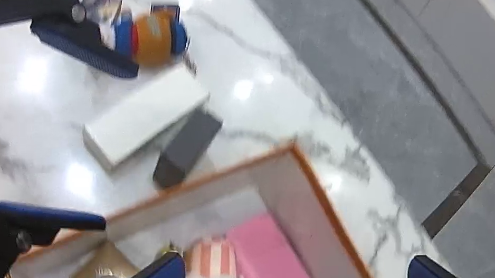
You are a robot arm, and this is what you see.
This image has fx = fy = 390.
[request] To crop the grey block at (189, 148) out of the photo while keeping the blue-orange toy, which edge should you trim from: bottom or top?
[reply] bottom
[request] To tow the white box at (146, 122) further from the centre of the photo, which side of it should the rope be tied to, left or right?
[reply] left
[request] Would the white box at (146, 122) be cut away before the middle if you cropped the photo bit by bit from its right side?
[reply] no
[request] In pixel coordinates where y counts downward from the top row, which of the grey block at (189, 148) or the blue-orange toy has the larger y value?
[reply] the grey block
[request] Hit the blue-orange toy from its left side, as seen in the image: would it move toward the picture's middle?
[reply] yes
